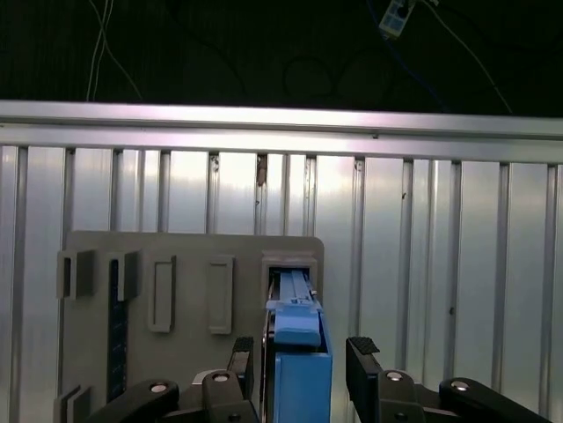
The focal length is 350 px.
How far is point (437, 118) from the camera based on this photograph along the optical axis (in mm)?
284

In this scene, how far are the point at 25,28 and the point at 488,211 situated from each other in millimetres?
1459

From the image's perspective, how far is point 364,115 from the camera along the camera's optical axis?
285 millimetres

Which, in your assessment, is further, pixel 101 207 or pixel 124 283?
pixel 101 207

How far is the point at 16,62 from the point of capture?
1.142 meters

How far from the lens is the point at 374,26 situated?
1.112 m

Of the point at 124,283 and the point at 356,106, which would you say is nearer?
the point at 124,283

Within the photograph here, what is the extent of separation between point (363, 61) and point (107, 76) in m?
0.835

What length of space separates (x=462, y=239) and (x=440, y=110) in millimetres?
977

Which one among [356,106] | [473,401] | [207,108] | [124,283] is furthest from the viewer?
[356,106]

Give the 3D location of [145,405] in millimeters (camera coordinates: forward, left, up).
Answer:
(104, 40, -57)

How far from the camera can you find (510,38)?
1116mm

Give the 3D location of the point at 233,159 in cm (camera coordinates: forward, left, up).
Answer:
(28.8, 3.8, 4.6)

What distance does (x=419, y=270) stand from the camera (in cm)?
28.7

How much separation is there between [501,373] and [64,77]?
136.5 cm

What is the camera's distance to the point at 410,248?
0.287 m

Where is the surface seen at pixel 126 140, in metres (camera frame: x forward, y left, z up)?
(0.288, 0.127, 0.062)

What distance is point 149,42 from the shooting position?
1129mm

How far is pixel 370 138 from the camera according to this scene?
28.7 centimetres

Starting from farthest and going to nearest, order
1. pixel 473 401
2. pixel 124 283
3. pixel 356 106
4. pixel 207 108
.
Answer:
pixel 356 106, pixel 207 108, pixel 124 283, pixel 473 401

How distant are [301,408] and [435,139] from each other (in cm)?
24.0

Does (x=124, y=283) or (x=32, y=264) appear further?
(x=32, y=264)

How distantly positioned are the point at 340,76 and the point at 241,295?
100.9cm
